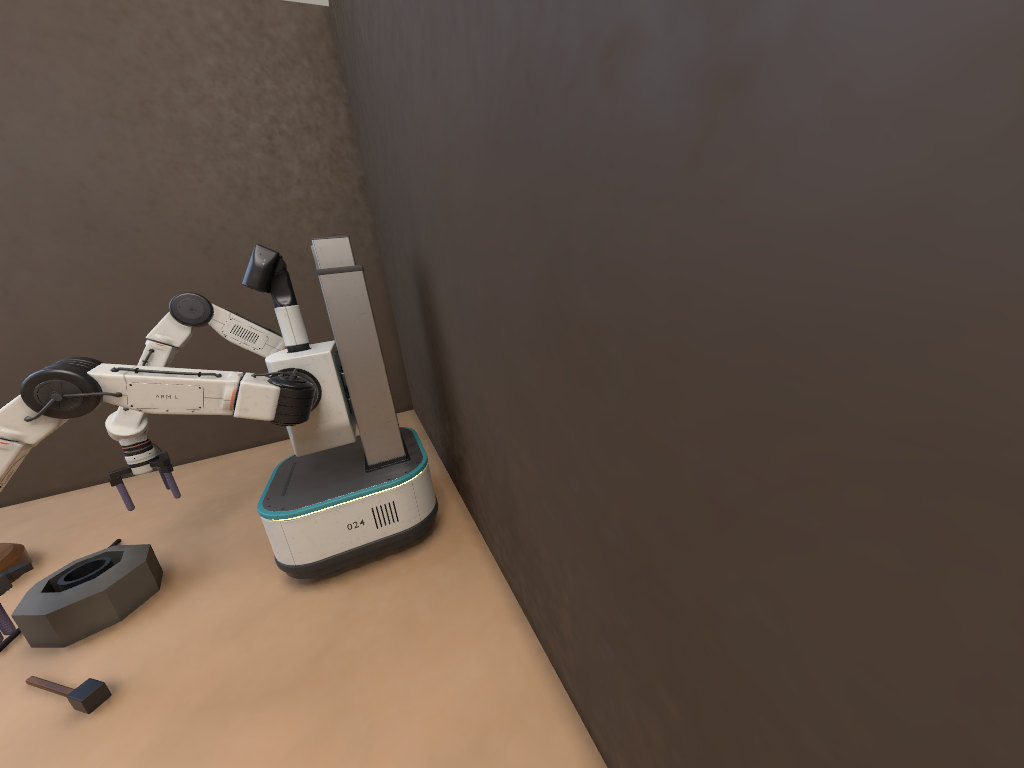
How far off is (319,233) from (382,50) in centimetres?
139.3

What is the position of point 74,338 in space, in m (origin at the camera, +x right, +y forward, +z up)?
(-2.193, 1.820, 0.228)

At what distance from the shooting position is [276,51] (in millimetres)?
1893

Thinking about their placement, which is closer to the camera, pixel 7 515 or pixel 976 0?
pixel 976 0

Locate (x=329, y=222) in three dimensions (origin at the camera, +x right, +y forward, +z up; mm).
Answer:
(-1075, 2138, 951)

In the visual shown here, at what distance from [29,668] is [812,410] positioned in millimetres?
1705

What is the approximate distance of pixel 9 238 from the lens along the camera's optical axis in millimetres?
1669

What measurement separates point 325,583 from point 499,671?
0.604 meters

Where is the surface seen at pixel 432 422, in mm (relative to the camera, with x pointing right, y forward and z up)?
(-380, 1737, -184)

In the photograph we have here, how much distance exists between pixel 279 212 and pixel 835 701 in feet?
8.607

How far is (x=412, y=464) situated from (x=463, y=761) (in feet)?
2.314

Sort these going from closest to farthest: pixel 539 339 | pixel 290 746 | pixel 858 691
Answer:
pixel 858 691, pixel 539 339, pixel 290 746

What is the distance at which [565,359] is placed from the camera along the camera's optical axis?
0.431m

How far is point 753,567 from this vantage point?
25.3cm

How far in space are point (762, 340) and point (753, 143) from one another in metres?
0.106

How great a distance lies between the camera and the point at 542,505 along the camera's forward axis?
60.9 centimetres

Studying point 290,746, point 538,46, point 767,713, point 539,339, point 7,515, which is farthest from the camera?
point 7,515

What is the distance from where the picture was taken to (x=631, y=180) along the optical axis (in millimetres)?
278

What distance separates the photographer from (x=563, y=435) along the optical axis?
48.0 cm

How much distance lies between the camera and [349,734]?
68.8 cm

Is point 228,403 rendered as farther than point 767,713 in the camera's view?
Yes

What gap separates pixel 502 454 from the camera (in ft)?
2.501

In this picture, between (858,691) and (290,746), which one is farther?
(290,746)
